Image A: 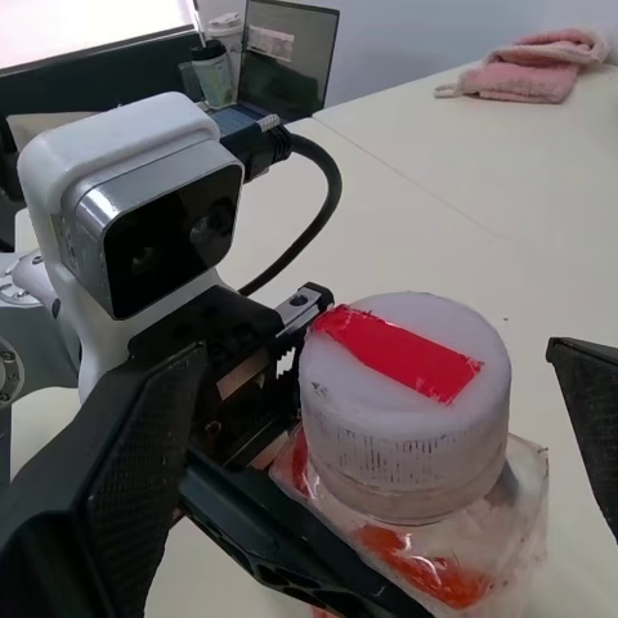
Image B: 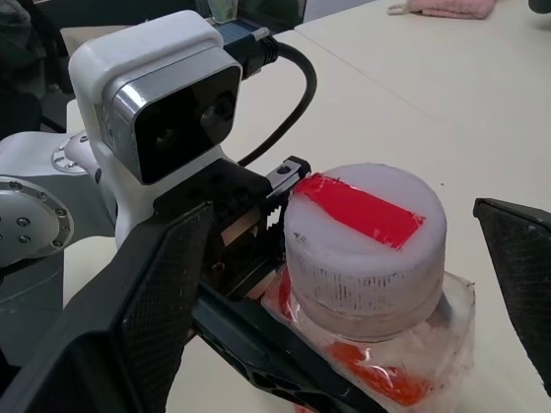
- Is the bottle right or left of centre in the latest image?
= right
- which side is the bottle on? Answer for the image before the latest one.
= right
